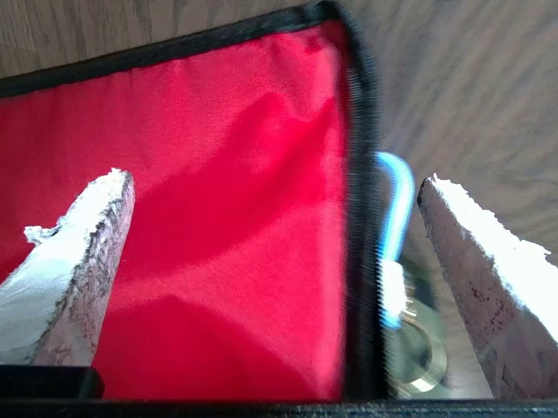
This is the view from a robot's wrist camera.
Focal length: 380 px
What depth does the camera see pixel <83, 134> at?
23.8 cm
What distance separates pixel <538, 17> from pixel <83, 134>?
24.8 cm
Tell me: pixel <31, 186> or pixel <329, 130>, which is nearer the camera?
Pixel <329, 130>
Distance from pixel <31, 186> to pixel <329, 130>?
21.5 cm
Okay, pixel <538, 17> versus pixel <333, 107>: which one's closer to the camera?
Pixel <538, 17>
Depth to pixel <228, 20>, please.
18.5 cm
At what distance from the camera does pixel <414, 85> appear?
18.8 cm
